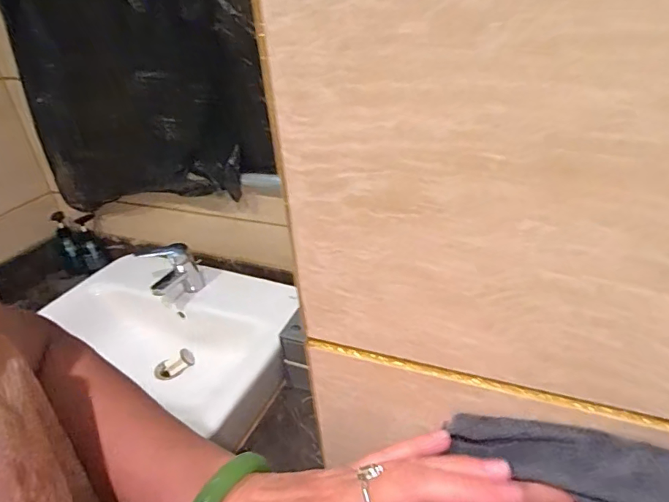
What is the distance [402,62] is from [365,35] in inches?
0.68

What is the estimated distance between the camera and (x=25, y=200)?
3.837ft

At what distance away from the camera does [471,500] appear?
0.705ft

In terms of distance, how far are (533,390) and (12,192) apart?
4.248 feet

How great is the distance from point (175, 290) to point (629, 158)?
94.9 centimetres

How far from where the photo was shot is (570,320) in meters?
0.20

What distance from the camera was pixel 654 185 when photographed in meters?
0.16

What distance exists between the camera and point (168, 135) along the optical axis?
3.122 feet

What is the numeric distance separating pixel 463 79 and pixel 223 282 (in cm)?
89.7

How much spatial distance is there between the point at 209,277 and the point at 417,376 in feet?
2.75

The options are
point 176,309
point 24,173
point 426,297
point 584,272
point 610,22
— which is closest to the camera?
point 610,22

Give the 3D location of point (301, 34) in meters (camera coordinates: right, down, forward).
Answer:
(-0.013, -0.085, 0.182)

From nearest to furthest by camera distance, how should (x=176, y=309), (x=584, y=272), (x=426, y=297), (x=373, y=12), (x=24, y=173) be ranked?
(x=373, y=12) → (x=584, y=272) → (x=426, y=297) → (x=176, y=309) → (x=24, y=173)

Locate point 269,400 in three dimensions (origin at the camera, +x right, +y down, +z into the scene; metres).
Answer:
(-0.121, 0.281, 0.867)

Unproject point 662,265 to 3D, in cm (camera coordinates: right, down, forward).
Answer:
(12.9, 0.6, 17.5)

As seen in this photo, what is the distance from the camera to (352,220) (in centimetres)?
22.1

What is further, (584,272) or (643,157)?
(584,272)

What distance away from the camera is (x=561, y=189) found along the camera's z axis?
0.17 m

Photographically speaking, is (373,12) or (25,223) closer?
(373,12)

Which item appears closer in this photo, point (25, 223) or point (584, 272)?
point (584, 272)

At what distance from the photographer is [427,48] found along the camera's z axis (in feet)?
0.55

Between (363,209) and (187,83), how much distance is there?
78.9 cm

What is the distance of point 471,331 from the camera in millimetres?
229
